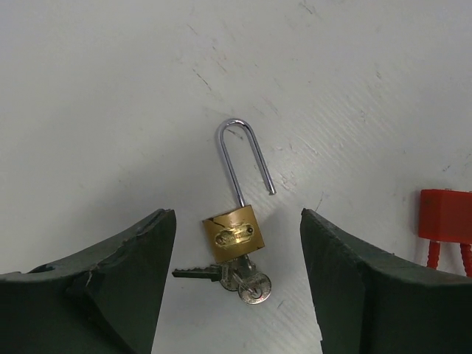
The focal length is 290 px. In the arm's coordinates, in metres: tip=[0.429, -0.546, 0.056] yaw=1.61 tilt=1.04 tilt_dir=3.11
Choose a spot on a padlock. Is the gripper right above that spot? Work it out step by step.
Padlock: pixel (233, 231)
Going straight down, the gripper lands at: (234, 215)
Offset right in the picture: about 0.000 m
Offset up in the picture: about -0.009 m
Picture right, in the arm's axes = (cos(yaw), sin(yaw)) = (cos(1.61), sin(1.61)) = (-0.039, 0.999)
Picture up, in the arm's axes = (-sin(yaw), cos(yaw)) = (-0.999, -0.039)
Move = offset right * picture right + offset up * picture up = 0.000 * (-0.039, 0.999) + (-0.009) * (-0.999, -0.039) = (0.009, 0.000) m
Goal = tip + move = (0.429, -0.546) + (0.009, 0.000) = (0.438, -0.546) m
Length of the move = sqrt(0.009^2 + 0.000^2) = 0.009 m
Lined up (within 0.02 m)? 0.009 < 0.02, so yes
